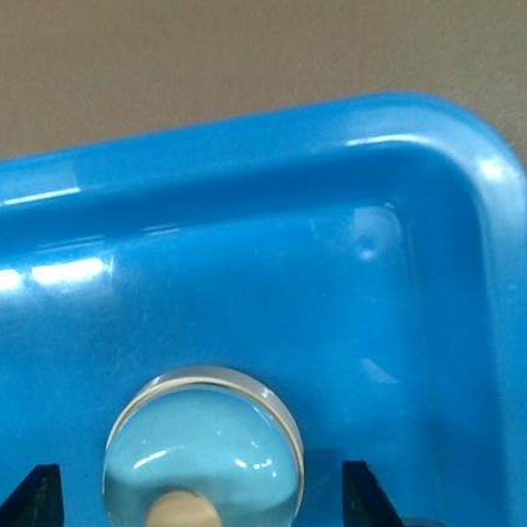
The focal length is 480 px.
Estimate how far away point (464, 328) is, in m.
0.13
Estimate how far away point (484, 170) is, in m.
0.12
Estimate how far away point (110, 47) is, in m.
0.15
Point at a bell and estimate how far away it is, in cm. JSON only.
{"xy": [203, 478], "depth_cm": 12.5}
